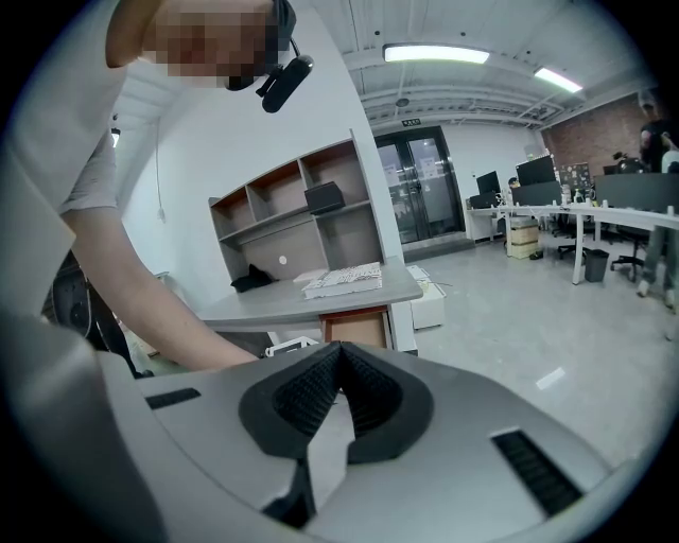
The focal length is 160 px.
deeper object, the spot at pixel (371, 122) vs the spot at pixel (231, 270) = The spot at pixel (371, 122).
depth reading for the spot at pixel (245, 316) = 0.469 metres.
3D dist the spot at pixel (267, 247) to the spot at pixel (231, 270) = 0.258 metres.
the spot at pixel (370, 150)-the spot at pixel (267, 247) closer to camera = The spot at pixel (370, 150).
